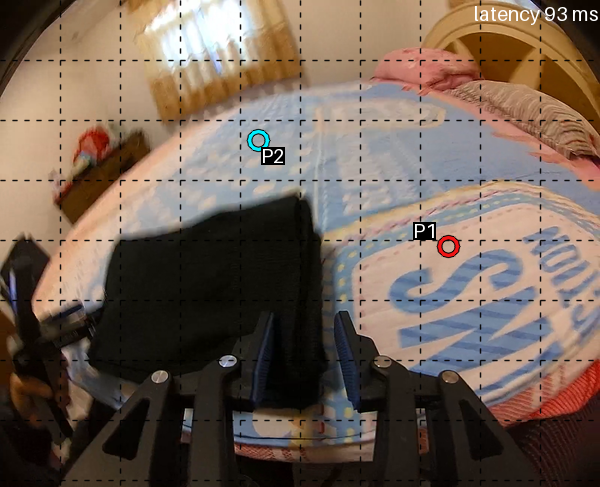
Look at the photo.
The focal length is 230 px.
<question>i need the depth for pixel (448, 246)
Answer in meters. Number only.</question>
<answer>0.148</answer>
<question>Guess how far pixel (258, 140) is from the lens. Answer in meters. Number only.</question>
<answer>0.498</answer>
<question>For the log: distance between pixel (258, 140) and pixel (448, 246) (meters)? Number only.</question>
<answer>0.496</answer>
